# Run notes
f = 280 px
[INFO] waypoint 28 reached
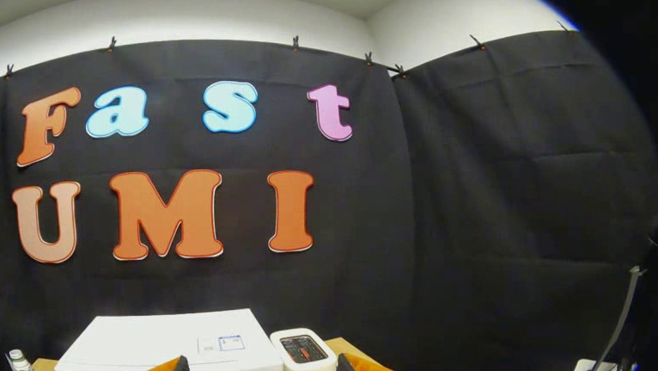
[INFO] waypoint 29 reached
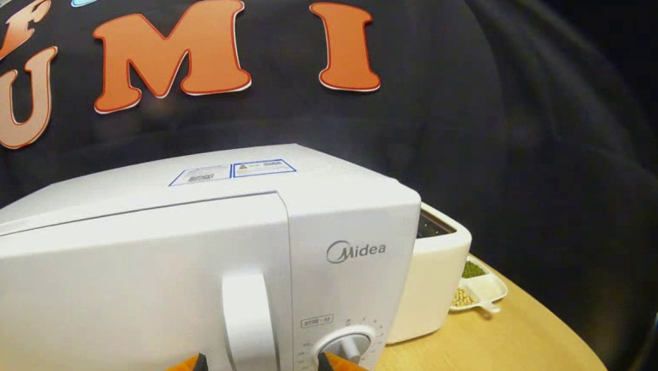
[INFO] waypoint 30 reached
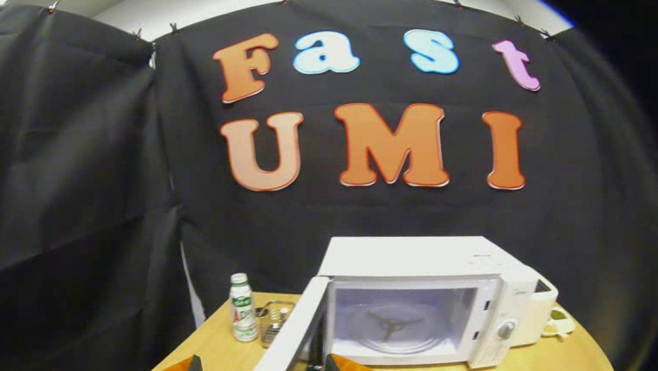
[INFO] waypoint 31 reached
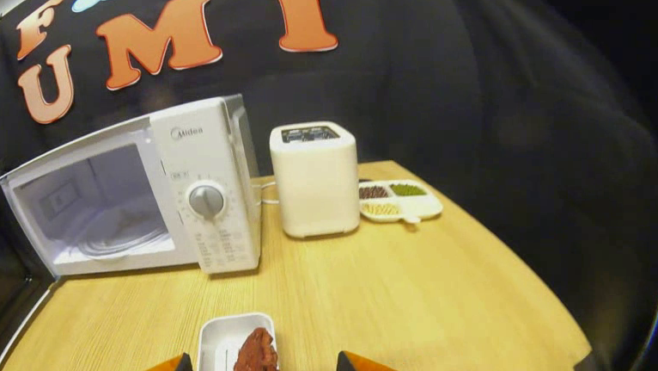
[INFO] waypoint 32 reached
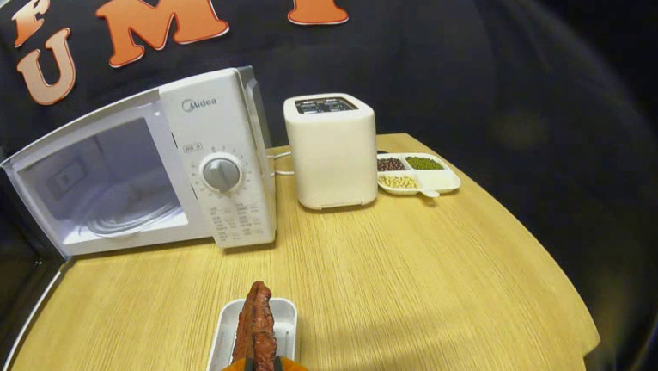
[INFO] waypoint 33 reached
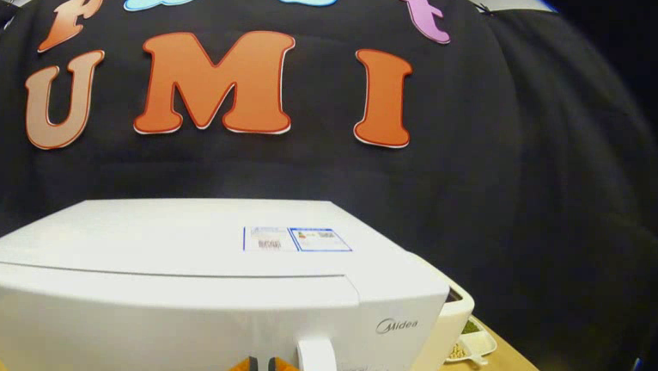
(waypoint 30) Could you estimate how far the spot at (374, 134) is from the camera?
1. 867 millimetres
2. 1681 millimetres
1.

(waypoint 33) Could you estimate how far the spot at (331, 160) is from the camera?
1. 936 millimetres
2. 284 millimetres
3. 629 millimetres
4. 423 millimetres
3.

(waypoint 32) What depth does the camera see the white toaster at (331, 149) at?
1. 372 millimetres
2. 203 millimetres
1.

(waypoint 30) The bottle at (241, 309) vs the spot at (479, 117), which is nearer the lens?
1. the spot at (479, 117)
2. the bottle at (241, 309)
2.

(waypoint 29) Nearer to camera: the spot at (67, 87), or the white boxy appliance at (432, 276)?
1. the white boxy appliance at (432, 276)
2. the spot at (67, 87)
1.

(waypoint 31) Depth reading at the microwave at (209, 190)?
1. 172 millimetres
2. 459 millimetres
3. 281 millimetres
3.

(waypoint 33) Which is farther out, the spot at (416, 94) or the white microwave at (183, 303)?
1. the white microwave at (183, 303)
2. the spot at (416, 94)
2.

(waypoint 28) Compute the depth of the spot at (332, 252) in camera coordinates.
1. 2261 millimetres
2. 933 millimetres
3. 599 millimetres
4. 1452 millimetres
2.

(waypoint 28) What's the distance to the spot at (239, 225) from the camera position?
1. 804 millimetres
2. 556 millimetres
1.

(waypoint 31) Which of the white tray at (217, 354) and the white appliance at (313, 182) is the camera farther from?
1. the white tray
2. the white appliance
2.

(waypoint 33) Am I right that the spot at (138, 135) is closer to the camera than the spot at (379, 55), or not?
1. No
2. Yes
2.

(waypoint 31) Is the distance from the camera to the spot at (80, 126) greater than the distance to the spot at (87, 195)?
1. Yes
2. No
1.

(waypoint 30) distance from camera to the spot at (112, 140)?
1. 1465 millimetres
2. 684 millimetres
2.

